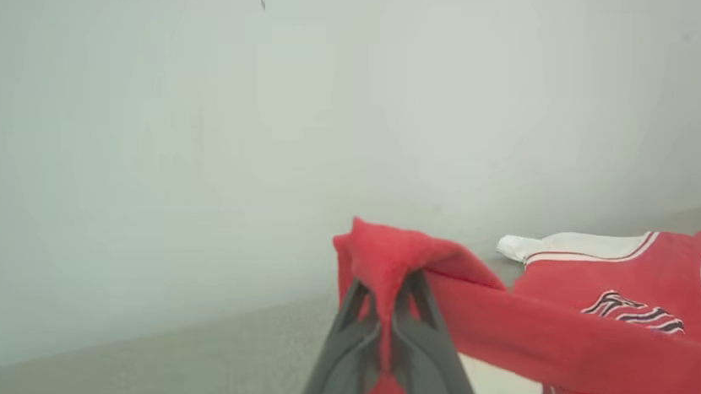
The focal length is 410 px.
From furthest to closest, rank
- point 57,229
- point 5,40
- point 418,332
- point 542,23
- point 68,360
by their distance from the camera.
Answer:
point 542,23 > point 57,229 > point 5,40 > point 68,360 > point 418,332

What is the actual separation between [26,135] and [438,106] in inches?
16.70

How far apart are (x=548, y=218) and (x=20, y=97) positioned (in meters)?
0.64

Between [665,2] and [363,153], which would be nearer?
[363,153]

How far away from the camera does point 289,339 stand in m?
0.31

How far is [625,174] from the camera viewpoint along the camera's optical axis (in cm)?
60.8

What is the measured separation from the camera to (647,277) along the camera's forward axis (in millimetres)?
351

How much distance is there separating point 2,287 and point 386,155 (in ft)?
1.46

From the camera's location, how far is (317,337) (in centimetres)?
31.1

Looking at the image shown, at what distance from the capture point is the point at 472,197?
1.808 feet

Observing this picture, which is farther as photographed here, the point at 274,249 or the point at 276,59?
the point at 274,249

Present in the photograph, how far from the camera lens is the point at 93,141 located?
1.380 ft

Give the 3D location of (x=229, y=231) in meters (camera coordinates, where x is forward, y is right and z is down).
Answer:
(0.482, -0.140, 0.041)

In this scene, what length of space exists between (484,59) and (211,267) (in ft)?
1.34

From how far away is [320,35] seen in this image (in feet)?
1.46

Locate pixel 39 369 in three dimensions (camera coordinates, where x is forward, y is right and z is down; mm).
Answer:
(306, -241, 133)

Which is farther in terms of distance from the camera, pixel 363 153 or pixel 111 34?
pixel 363 153

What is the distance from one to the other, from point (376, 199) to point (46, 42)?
356 millimetres

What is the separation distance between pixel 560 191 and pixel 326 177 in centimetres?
35.2

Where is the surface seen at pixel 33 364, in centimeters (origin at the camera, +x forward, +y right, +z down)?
(31.4, -25.1, 13.2)

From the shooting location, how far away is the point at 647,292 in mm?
334

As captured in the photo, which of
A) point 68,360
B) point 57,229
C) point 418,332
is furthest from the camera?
point 57,229

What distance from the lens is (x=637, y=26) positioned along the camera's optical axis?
53.5cm
